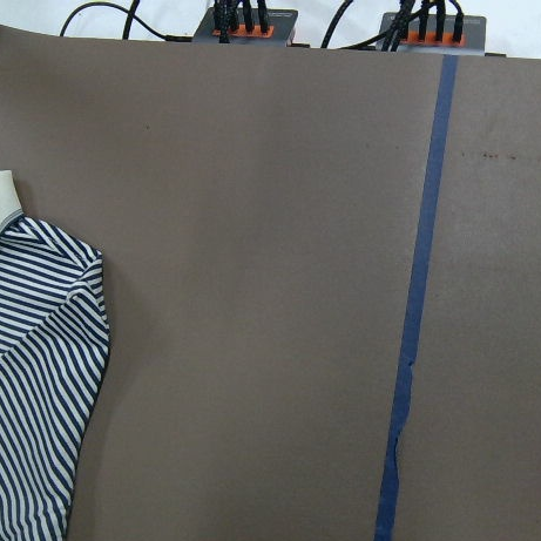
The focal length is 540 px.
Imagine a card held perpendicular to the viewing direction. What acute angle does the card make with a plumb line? 70 degrees
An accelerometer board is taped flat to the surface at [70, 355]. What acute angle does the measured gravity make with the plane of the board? 90 degrees
